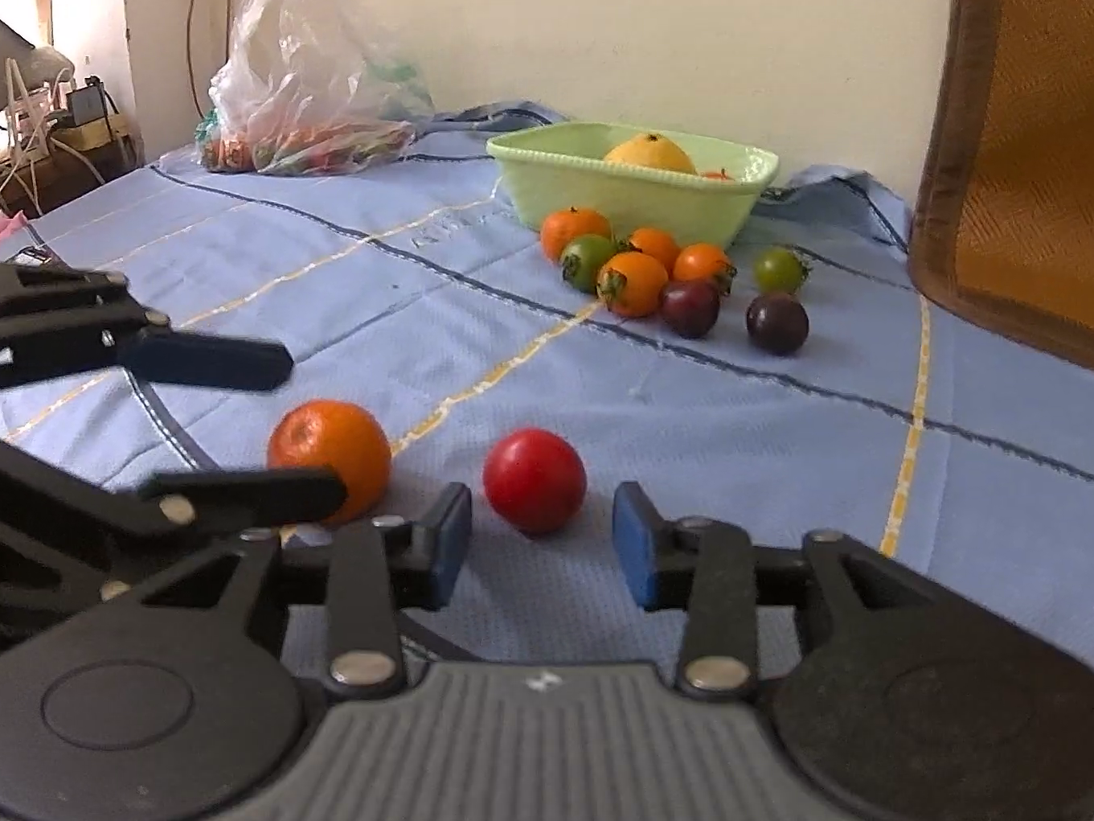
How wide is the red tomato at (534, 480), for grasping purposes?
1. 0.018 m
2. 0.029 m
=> 2
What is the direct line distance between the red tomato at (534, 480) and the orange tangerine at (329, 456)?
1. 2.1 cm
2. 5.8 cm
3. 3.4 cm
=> 2
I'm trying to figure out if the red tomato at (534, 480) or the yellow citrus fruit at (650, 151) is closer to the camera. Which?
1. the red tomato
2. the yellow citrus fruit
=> 1
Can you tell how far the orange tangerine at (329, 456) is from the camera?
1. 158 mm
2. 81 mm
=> 1
